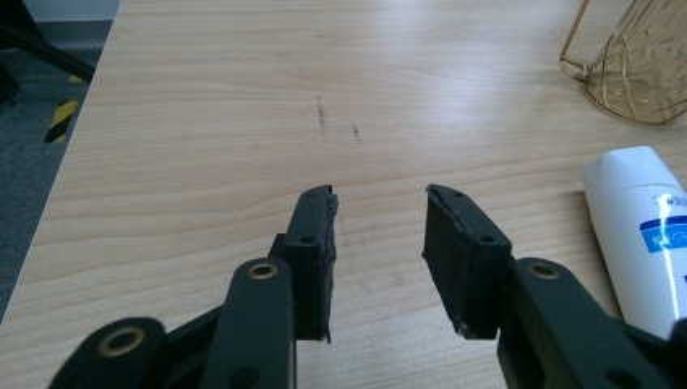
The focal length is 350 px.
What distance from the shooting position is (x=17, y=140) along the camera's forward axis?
102.6 cm

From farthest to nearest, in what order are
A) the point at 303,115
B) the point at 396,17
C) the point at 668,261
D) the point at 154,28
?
the point at 396,17 > the point at 154,28 > the point at 303,115 > the point at 668,261

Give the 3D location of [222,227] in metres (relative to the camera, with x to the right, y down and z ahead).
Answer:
(-0.062, 0.017, 0.180)

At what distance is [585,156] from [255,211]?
0.214 metres

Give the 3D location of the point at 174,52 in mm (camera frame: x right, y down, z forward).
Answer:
(-131, -109, 269)

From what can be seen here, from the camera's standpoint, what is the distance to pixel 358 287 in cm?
16.5

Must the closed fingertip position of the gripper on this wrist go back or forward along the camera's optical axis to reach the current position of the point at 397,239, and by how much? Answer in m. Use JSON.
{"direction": "forward", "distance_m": 0.069}

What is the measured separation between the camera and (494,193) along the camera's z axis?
0.205 meters

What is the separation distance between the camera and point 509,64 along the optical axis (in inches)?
11.45

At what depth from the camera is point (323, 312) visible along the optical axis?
80 mm

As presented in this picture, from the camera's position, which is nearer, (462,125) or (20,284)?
(20,284)

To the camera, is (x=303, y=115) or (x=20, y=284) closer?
(x=20, y=284)

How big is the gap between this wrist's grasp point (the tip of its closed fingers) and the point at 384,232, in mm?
73

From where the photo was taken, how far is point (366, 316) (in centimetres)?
15.7

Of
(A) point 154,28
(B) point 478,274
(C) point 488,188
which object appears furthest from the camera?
(A) point 154,28

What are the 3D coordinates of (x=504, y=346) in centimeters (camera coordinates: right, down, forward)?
(3.4, 3.2, 7.3)

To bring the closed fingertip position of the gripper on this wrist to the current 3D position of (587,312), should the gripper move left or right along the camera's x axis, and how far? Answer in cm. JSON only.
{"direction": "right", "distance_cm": 3.1}

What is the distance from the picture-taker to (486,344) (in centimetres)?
15.3

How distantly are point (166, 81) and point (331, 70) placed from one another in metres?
0.119

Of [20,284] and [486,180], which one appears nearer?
[20,284]

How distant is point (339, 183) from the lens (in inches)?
7.95

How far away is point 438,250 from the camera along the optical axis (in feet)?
0.318

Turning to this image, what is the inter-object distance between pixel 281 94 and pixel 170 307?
0.155 meters

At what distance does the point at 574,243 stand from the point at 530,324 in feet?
0.510

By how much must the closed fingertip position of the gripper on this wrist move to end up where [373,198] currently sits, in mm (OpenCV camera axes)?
(7, -5, 84)

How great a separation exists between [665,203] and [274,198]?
18.8cm

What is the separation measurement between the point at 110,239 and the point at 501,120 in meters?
0.248
